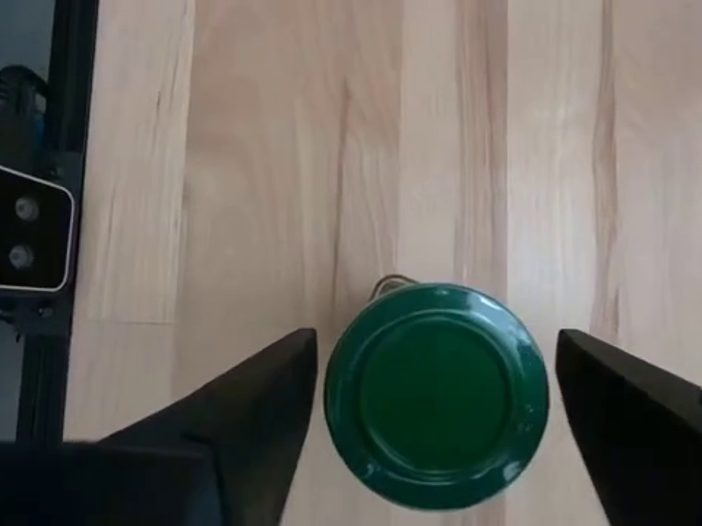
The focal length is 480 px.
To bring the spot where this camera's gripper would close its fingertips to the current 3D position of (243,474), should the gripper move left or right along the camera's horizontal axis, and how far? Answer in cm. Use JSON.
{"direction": "left", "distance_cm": 3.5}

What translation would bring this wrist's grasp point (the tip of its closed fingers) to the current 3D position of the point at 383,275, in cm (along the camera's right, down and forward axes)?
(-0.6, -1.3, 9.3)

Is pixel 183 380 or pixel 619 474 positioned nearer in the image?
pixel 619 474

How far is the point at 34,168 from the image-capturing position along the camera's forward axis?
21.3 centimetres

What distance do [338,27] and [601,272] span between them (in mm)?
158

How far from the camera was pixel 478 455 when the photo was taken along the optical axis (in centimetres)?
9.0

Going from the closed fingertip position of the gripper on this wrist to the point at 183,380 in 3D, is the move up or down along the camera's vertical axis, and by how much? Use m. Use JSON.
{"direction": "down", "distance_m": 0.031}

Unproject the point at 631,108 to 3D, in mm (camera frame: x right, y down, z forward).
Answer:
(123, -68, 197)

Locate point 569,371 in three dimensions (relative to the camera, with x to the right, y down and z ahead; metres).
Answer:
(0.046, 0.023, 0.095)

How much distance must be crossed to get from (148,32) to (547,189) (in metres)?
0.191

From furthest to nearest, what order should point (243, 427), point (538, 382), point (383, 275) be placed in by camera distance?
point (383, 275)
point (538, 382)
point (243, 427)

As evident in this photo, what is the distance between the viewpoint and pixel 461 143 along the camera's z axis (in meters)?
0.203

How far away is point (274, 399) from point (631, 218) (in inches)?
7.09

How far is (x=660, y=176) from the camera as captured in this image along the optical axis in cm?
19.4

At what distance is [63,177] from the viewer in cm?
21.7

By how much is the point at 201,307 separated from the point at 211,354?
0.020 metres

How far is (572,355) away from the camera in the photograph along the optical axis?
0.306 feet

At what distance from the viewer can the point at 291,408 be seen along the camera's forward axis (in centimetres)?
8.7

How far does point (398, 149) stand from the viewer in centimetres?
20.5

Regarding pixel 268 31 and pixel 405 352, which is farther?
pixel 268 31

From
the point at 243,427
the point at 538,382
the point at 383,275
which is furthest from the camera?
the point at 383,275

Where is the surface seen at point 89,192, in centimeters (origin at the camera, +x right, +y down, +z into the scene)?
(-11.3, -3.1, 21.6)

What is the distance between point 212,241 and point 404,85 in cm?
10.7

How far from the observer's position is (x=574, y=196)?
0.196 meters

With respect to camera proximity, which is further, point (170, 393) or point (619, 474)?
point (170, 393)

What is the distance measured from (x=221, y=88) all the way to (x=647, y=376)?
200 mm

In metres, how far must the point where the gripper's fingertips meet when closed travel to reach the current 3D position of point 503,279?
0.100
